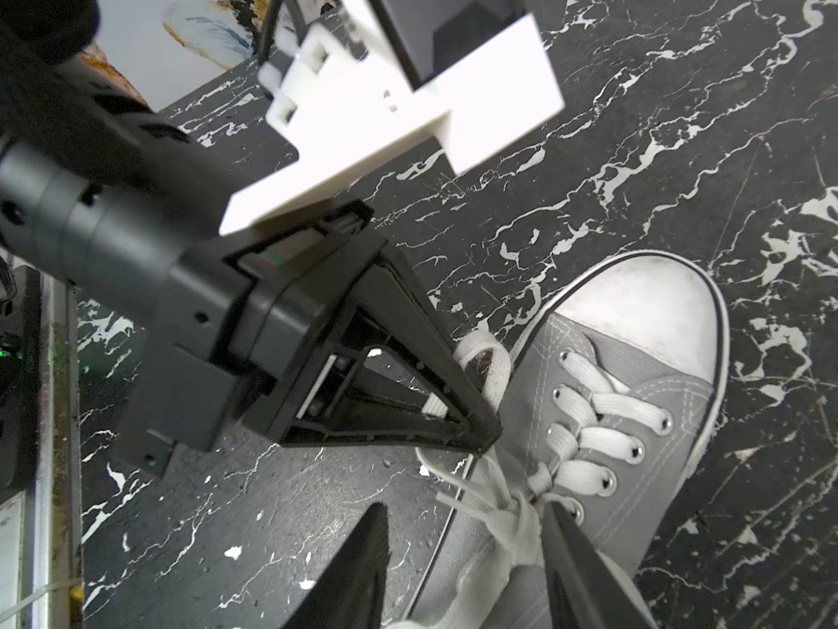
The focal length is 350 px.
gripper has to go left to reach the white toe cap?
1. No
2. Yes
1.
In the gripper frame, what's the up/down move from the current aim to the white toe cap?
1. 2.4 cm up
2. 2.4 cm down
1.
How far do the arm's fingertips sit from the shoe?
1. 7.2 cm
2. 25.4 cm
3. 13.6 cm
1.
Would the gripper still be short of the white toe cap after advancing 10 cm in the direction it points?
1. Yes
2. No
2.
